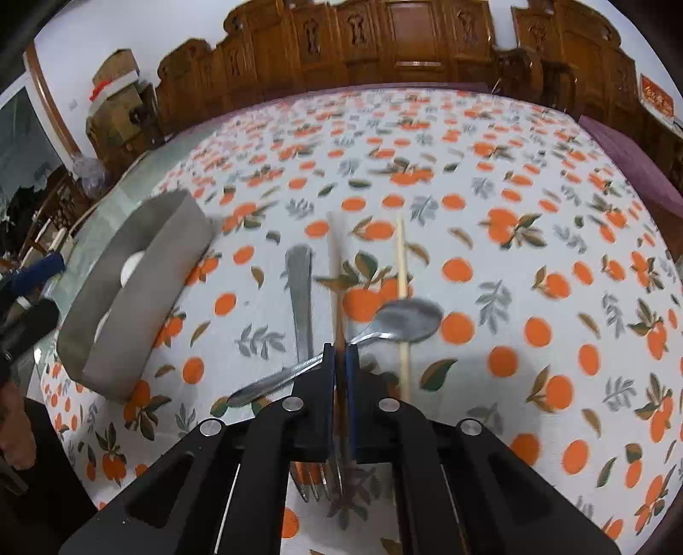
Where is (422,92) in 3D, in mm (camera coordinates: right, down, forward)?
(170, -400, 409)

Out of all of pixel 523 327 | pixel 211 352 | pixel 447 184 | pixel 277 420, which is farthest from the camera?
pixel 447 184

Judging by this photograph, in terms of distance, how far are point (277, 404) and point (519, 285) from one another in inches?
6.33

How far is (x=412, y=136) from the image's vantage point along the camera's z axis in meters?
0.286

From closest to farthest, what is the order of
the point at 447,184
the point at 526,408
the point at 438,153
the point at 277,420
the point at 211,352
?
1. the point at 277,420
2. the point at 526,408
3. the point at 211,352
4. the point at 447,184
5. the point at 438,153

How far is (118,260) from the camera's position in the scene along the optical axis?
0.230 m

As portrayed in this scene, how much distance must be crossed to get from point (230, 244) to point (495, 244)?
227 mm

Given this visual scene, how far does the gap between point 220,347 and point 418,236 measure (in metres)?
0.165

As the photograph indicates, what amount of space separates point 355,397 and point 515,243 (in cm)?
16.7

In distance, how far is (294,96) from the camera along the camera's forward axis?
101.3 centimetres

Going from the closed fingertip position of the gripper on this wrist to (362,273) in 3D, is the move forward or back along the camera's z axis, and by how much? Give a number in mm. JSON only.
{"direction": "forward", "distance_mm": 50}

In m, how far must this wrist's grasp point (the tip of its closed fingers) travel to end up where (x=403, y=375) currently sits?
0.035

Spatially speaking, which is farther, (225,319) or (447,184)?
(447,184)

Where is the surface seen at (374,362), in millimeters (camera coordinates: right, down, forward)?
(19, 41, 142)

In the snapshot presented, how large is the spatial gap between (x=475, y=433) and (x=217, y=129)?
2.535 feet

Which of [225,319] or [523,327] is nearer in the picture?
[523,327]

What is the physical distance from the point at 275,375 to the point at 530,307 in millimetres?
166

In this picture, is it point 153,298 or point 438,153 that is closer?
point 153,298

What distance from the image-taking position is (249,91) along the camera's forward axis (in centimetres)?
107.5

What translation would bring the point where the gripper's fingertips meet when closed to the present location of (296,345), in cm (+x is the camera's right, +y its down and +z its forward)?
(-2.8, -0.1, 2.9)

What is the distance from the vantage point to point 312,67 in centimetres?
91.5

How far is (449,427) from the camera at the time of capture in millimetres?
72

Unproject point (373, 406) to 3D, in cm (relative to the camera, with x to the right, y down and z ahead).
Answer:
(1.1, 4.0, 8.2)

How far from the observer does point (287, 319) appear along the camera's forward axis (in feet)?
0.559

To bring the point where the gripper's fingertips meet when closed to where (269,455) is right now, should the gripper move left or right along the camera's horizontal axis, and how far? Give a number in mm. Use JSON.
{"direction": "left", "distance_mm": 20}

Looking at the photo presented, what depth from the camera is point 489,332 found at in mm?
135

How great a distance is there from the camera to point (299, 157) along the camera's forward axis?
1.000 feet
